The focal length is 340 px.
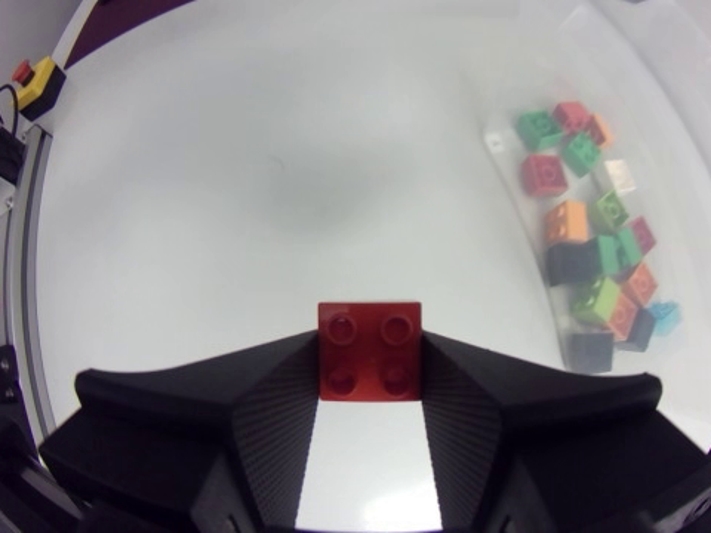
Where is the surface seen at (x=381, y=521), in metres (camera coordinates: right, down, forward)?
(0.016, 0.196, 0.203)

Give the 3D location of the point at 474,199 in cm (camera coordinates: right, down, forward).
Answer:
(9.6, -5.4, 25.6)

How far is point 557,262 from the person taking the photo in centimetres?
23.0

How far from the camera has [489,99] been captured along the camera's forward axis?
11.01 inches

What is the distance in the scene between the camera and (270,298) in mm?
242

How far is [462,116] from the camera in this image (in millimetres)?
274

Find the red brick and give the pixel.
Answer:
(369,351)

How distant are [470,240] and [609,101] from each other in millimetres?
211

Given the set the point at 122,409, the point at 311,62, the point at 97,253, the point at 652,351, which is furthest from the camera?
the point at 311,62

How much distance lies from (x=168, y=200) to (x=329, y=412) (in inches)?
8.67

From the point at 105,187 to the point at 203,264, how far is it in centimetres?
15.7

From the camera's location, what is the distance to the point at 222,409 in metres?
0.038

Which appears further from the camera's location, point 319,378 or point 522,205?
point 522,205

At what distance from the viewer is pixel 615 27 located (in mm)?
328

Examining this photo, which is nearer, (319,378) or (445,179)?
(319,378)

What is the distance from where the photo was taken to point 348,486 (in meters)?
0.210

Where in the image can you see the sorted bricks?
(565,222)

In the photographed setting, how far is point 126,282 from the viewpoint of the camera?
0.246m

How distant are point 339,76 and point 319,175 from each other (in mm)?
112
